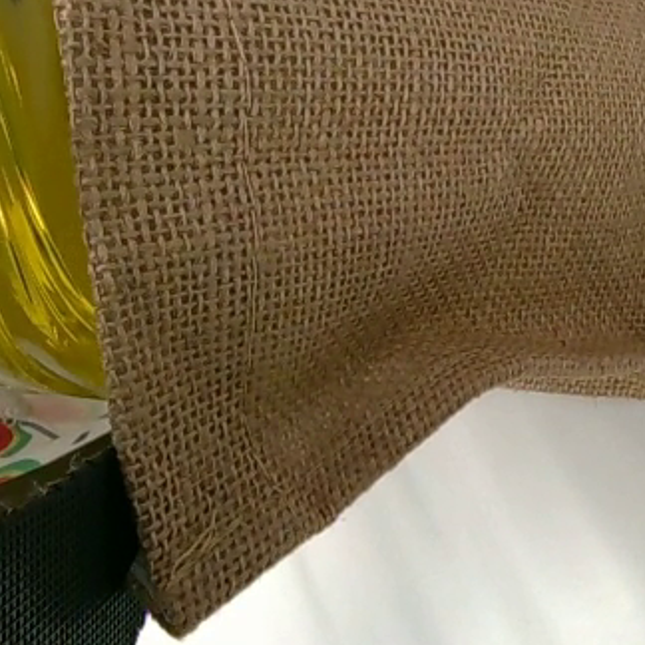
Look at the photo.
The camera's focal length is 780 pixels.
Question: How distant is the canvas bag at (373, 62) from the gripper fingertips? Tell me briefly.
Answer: approx 6.5 centimetres

